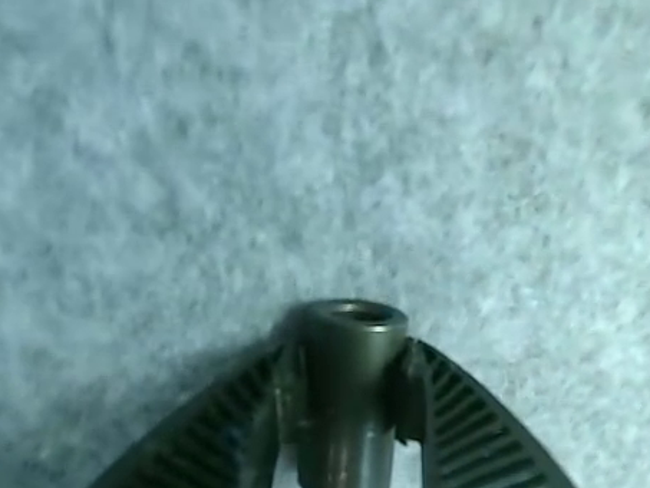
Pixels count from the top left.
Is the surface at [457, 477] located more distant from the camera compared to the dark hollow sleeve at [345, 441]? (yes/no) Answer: no
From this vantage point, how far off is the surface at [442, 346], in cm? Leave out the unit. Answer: 12.9
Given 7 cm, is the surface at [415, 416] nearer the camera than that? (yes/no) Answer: no
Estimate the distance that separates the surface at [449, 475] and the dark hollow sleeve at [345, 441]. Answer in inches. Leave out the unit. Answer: 1.1
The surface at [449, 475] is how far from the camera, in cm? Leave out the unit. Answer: 8.8
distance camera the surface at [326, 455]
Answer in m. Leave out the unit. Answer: 0.114
